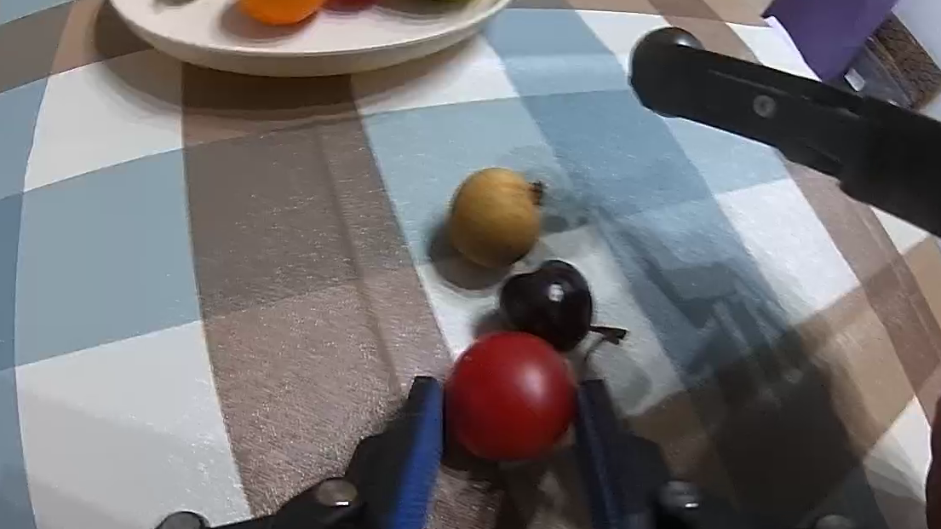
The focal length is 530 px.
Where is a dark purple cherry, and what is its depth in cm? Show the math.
Location: (546, 304)
Edges: (523, 273), (576, 347)
Apparent size = √((576 - 523)² + (347 - 273)²) = 91 px
Actual size ≈ 2.5 cm
Depth = focal length · actual size / apparent size = 530 · 2.5 / 91 = 14.6 cm
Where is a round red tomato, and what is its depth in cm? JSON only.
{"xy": [512, 395], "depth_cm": 11.4}
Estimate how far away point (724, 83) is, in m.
0.116
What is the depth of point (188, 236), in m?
0.137
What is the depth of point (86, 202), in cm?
13.0
